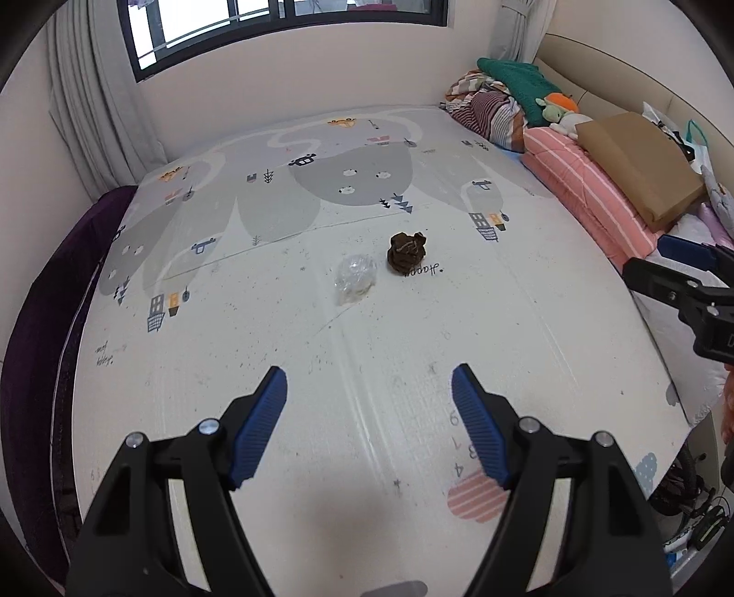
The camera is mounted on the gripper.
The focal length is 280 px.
> Camera-to-surface at (217, 124) range, in millimetres? Tell me briefly.
I'd estimate 1009 mm.
> Camera-to-surface at (561, 157) range, in millimetres? Tell me briefly.
Roughly 666 mm.
> What's the camera depth reading for the surface at (498, 222), in millimetres? Tell me briefly.
It's roughly 659 mm from the lens.
> What's the range from the camera to the surface at (477, 363), in millimetres? Tell me briefly.
Depth: 466 mm.
